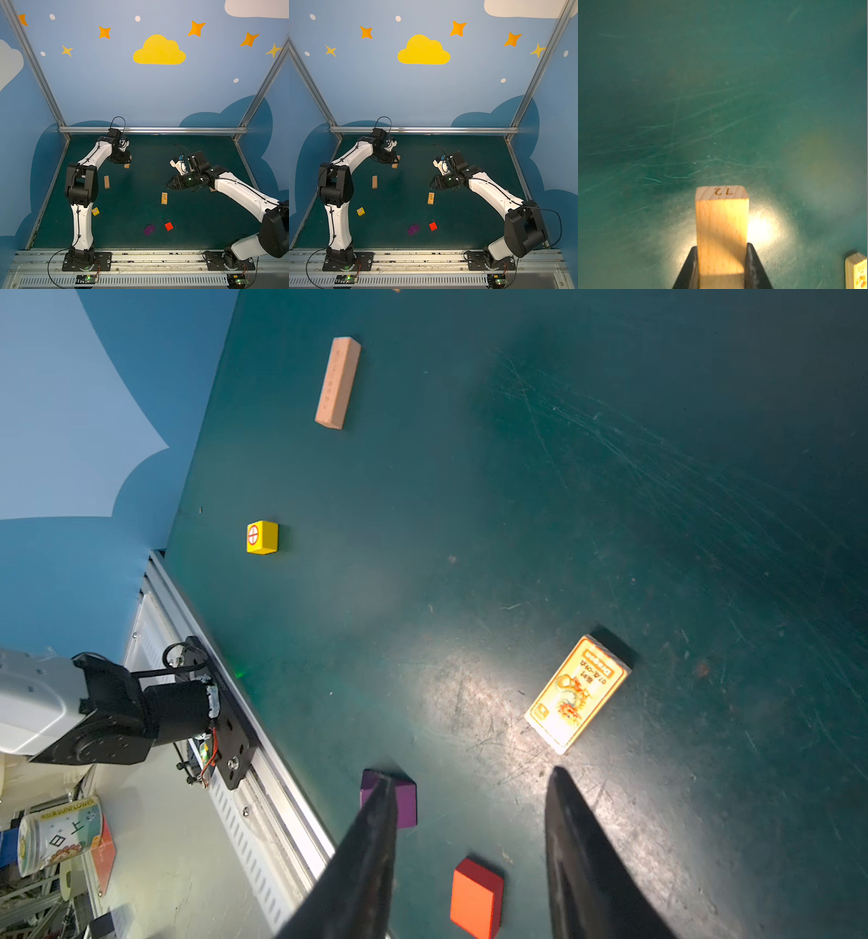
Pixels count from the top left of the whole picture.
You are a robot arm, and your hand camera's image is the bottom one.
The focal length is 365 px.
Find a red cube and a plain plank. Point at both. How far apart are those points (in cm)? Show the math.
Red cube: pixel (475, 902), depth ≈ 23.0 cm
Plain plank: pixel (339, 382), depth ≈ 34.1 cm
Gap in the image plane ≈ 38.5 cm
Depth gap = 34.1 − 23.0 = 11.1 cm
Straight-line distance = √(gap in the image plane² + depth gap²) = √(38.5² + 11.1²) = 40.1 cm
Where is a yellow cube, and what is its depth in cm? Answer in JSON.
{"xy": [263, 537], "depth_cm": 39.1}
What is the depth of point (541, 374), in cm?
24.4
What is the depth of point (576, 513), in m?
0.226
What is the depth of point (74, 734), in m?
0.324
